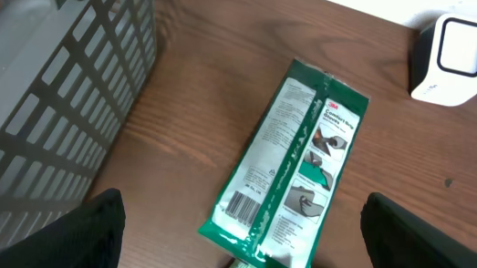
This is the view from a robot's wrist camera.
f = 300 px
(1) If x were measured leftward from the right edge, which of the grey basket at 47,117 and the image centre would have the higher x, the object or the centre?
Solution: the object
(2) If you ran np.fliplr on the photo, which side would the grey basket at 47,117 appear on, left or right?
Solution: right
